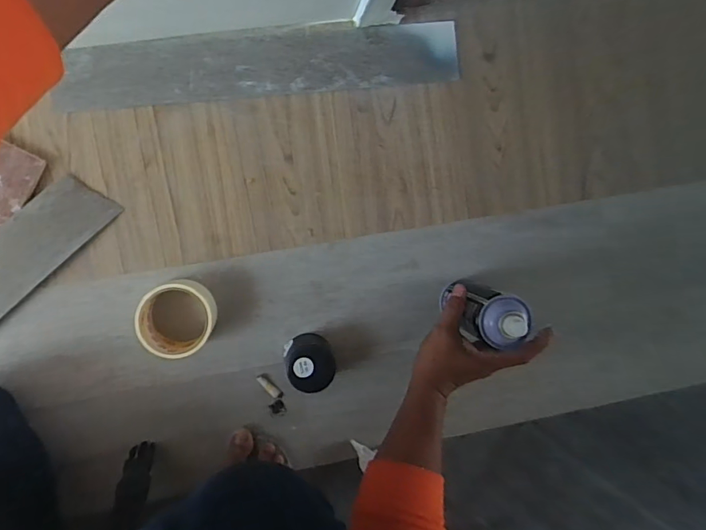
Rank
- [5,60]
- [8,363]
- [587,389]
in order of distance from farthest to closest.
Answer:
[587,389] → [8,363] → [5,60]

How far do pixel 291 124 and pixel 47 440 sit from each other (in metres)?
0.524

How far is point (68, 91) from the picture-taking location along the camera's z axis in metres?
0.532

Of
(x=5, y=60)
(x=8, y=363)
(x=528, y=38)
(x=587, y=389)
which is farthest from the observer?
(x=587, y=389)

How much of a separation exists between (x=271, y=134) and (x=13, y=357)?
439mm

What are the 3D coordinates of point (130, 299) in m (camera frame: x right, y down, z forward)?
(-0.293, 0.045, 0.574)

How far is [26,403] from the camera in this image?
569mm

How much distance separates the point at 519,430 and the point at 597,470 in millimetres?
139

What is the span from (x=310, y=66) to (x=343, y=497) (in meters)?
0.587

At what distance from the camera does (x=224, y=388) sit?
0.610 meters

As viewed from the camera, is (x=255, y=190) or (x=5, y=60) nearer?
(x=5, y=60)

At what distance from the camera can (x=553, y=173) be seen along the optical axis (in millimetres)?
653

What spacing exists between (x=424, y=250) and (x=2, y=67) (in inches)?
20.73

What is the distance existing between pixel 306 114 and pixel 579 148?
1.290 ft

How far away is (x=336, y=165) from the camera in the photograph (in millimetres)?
597

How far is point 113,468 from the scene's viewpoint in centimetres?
57.8

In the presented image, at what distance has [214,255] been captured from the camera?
58.5cm

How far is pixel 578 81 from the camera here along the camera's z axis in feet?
2.092

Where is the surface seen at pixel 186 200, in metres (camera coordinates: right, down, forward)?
(-0.219, -0.085, 0.569)

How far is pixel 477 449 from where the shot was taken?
67.9 cm

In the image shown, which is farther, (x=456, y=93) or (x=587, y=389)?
(x=587, y=389)

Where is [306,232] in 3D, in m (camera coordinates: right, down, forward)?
(-0.064, -0.045, 0.602)

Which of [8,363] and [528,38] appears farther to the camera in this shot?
[528,38]
